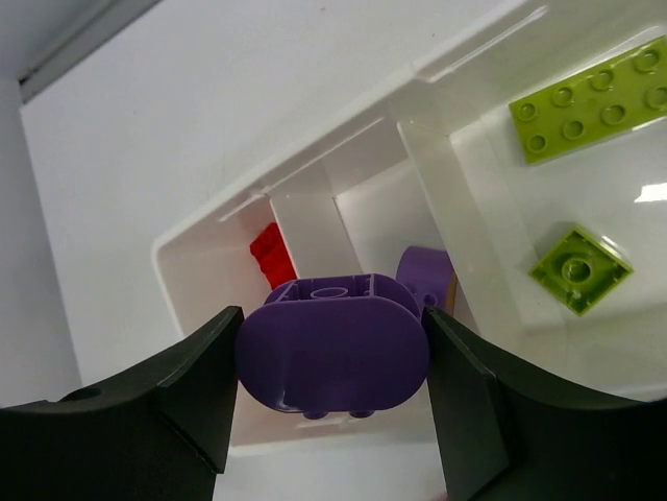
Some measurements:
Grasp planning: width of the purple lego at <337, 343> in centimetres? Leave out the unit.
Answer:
5.8
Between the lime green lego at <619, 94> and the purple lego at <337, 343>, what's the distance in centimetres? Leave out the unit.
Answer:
16.5
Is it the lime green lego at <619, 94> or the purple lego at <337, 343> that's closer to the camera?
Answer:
purple lego
